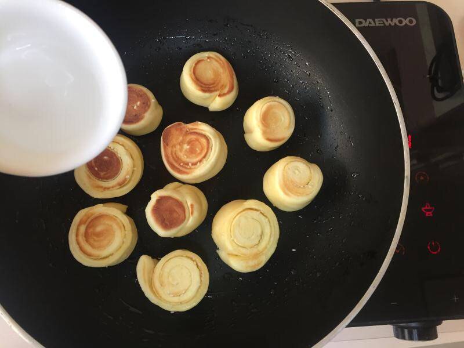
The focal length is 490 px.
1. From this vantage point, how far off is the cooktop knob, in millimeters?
Approximately 429 mm
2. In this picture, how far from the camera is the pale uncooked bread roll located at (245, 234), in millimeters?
Approximately 422 mm
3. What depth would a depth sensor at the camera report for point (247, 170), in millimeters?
Approximately 459 mm
